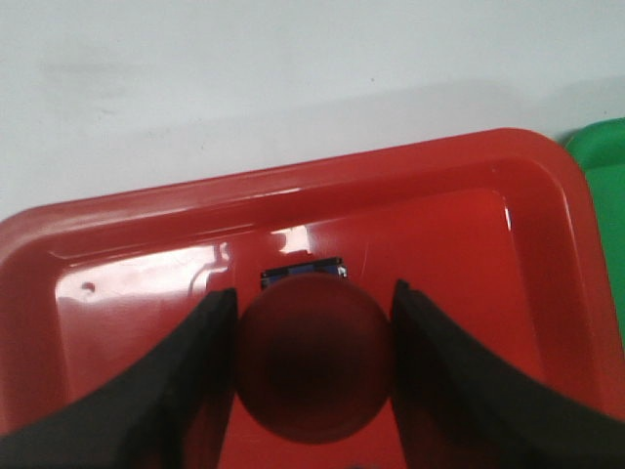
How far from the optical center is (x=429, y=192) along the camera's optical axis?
235 mm

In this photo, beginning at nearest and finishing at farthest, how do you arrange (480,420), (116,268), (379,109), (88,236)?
(480,420), (88,236), (116,268), (379,109)

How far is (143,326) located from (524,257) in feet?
0.610

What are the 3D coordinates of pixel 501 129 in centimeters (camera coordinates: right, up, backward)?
(8.4, 3.7, -21.4)

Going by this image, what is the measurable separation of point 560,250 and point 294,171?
129 mm

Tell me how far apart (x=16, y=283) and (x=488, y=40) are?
0.247 m

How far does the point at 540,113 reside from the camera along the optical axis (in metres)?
0.250

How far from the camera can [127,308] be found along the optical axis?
0.713ft

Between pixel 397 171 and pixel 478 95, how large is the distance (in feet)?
0.240

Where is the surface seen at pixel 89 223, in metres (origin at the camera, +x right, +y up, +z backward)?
(-0.089, -0.004, -0.191)

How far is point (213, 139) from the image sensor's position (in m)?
0.229

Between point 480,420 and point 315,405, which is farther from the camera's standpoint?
point 315,405

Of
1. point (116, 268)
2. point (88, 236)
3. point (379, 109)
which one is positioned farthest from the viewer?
point (379, 109)

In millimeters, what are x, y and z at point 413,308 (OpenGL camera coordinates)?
(22, -21, -107)

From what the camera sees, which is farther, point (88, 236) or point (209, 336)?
point (88, 236)

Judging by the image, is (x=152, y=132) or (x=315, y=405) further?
(x=152, y=132)

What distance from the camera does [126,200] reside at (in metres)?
0.193

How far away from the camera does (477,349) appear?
3.45 inches

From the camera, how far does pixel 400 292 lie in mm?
116

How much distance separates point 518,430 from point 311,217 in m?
0.170

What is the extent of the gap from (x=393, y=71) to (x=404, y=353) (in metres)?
0.171

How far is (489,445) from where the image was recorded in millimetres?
67

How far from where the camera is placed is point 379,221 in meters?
0.236
